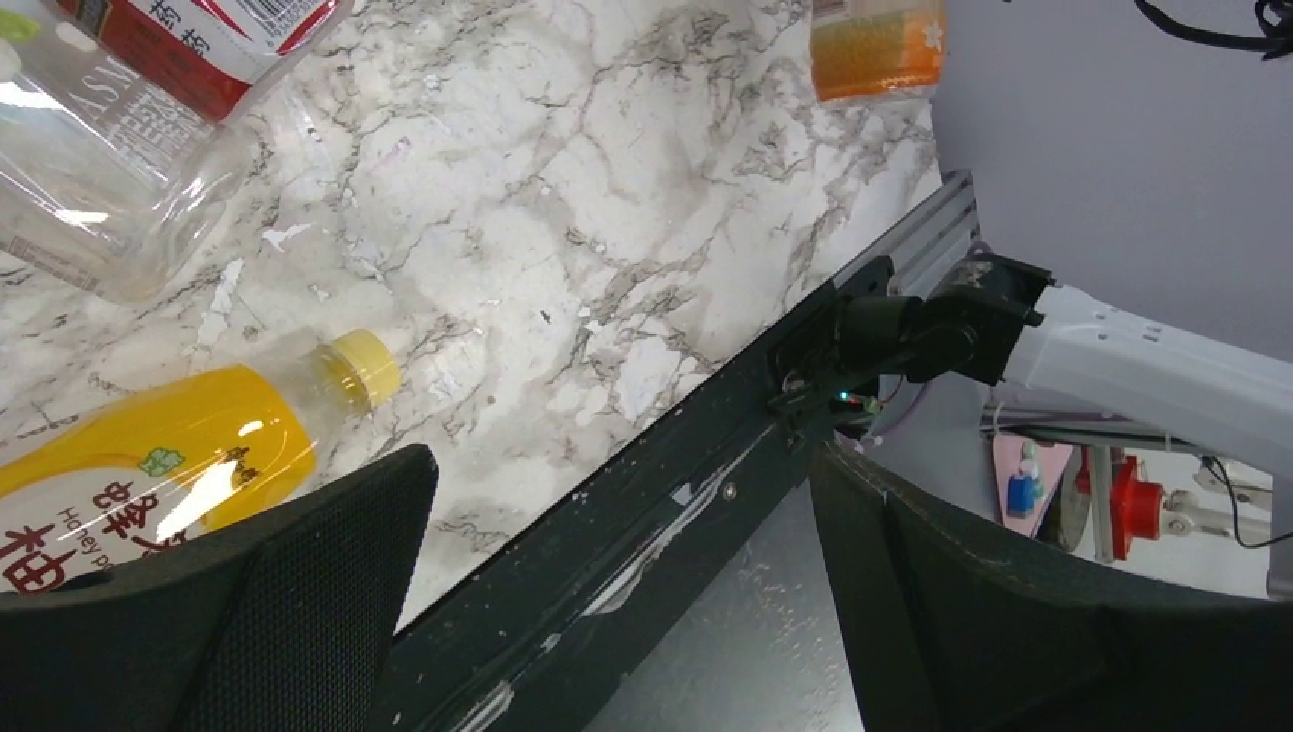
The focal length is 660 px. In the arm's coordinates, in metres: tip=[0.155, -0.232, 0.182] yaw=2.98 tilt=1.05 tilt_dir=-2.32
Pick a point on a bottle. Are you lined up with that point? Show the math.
Bottle: pixel (127, 479)
Spot straight below the gripper: (368, 406)
Gap right in the image ≈ -0.076 m
Gap up in the image ≈ -0.012 m
Image right, in the arm's axes = (cos(yaw), sin(yaw)) = (cos(2.98), sin(2.98)) = (-0.987, 0.161)
Image up, in the arm's axes = (-sin(yaw), cos(yaw)) = (-0.161, -0.987)
Move = gap right × image right + gap up × image up = -0.076 × (-0.987, 0.161) + (-0.012) × (-0.161, -0.987) = (0.077, 0.000) m
Target = tip + move = (0.155, -0.232) + (0.077, 0.000) = (0.232, -0.232) m
Distance to move = √(0.077² + 0.000²) = 0.077 m
Lined up (within 0.02 m)? 0.077 ≥ 0.02, so no
